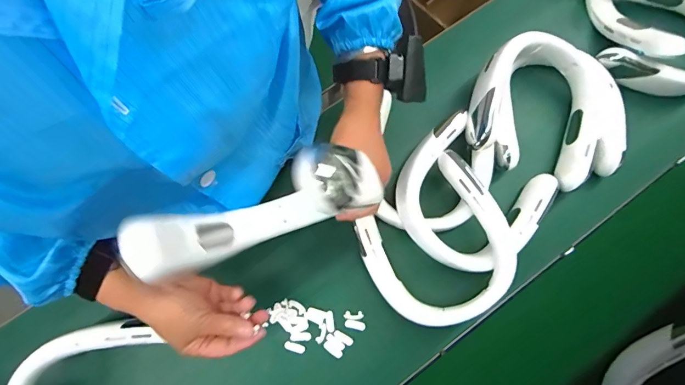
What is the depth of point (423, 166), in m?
0.521
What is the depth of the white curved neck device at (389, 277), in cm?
51.7
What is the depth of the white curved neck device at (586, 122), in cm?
58.4
